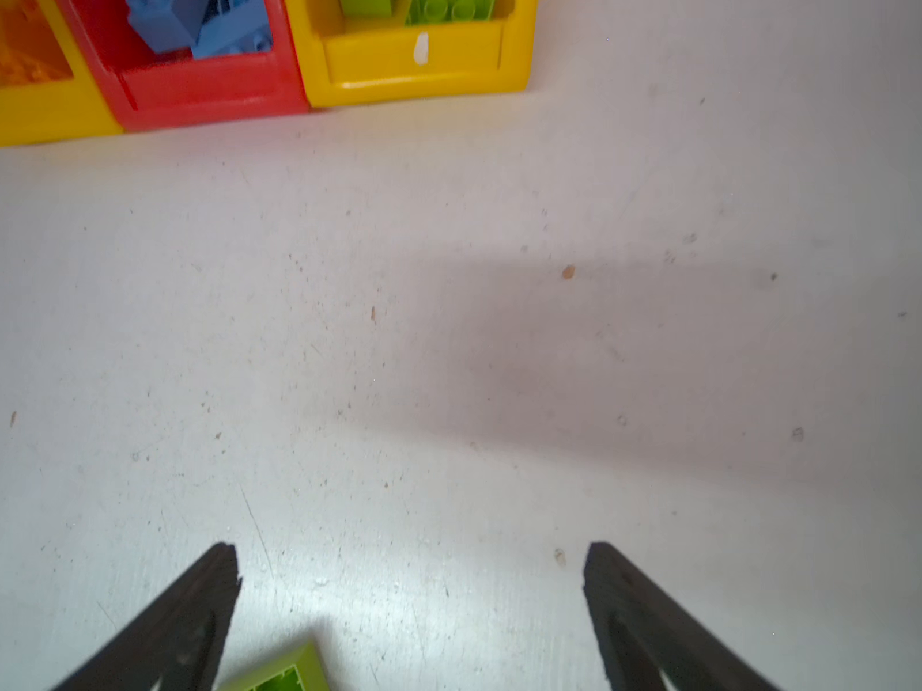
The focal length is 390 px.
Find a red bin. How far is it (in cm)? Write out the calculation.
Position in the image: (176, 90)
Edges: (89, 65), (298, 65)
Apparent span = 298 - 89 = 209 px
Physical span ≈ 12.2 cm
Depth = focal length * physical span / apparent span = 390 * 12.2 / 209 = 22.8 cm
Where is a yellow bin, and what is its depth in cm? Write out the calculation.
Position in the image: (365, 61)
Edges: (297, 53), (531, 53)
Apparent span = 531 - 297 = 234 px
Physical span ≈ 12.5 cm
Depth = focal length * physical span / apparent span = 390 * 12.5 / 234 = 20.8 cm
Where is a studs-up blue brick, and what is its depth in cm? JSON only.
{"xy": [165, 22], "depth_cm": 22.8}
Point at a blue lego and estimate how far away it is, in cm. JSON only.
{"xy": [238, 27], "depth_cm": 23.5}
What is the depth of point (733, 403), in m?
0.196
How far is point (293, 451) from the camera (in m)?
0.221
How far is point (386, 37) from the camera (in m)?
0.202
